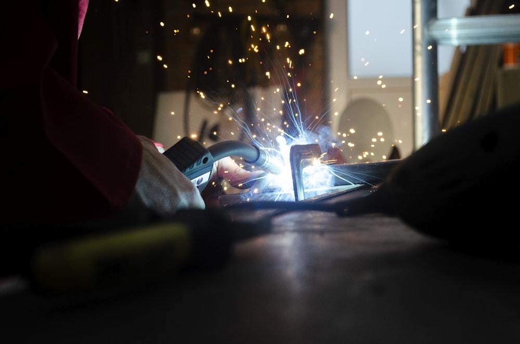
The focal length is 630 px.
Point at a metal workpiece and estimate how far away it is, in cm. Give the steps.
Position in the image: (300, 162)
Endpoints: (295, 200), (306, 144)
Size in the image = sqrt((306 - 295)^2 + (200 - 144)^2) = 57 px
Actual size: about 9.0 cm
Distance = focal length * actual size / size in the image = 630 * 9.0 / 57 = 99.5 cm
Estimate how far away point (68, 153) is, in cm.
68.6
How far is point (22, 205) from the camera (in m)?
0.677
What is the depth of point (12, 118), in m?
0.678
